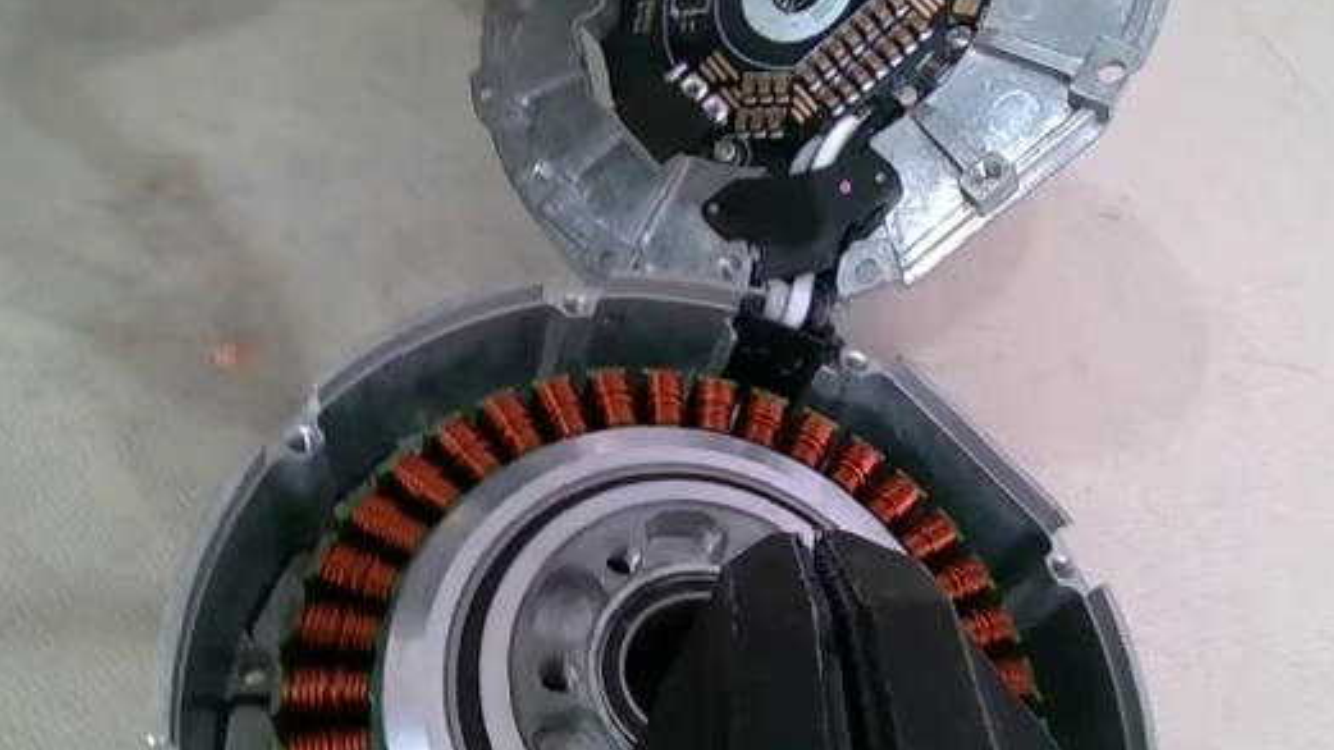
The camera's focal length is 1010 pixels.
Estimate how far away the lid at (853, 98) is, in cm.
12.9
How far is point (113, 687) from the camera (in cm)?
10.6
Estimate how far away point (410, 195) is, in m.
0.15
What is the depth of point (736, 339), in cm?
12.0
